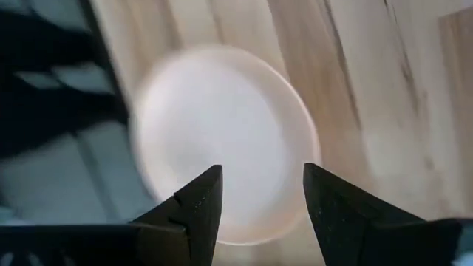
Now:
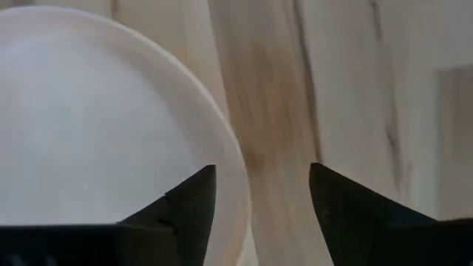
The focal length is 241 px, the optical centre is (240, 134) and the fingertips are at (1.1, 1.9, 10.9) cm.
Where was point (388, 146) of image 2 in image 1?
[403, 79]
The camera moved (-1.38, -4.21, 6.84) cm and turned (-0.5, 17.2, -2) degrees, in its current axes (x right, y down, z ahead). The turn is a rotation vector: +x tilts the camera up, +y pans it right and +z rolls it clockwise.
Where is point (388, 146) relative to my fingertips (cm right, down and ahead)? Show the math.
Same point in image 1: (403, 79)
Lens distortion: small
With the camera's turn undone = (403, 79) rotated by (0.5, -17.2, 2) degrees = (315, 88)
Shift in x = 315 - 388 = -73 px
Pixels from centre = 315 - 240 = 75 px
Depth = (focal length · move right - pixels from centre · move ahead) / shift = (241 · (-1.38) - 75 · 6.84) / (-73) = (-332.58 - 513) / (-73) = -845.58 / (-73) = 11.6 cm
Right of the camera = (x - centre x) · depth / focal length = (388 - 240) · 11.6 / 241 = 7.1 cm
Down from the camera = (y - centre y) · depth / focal length = (146 - 134) · 11.6 / 241 = 0.6 cm
Offset = (right, down, depth) - fingertips = (7.1, 0.6, 11.6) - (1.1, 1.9, 10.9) = (6.0, -1.3, 0.7) cm
Would the fingertips close on that exact spot? no
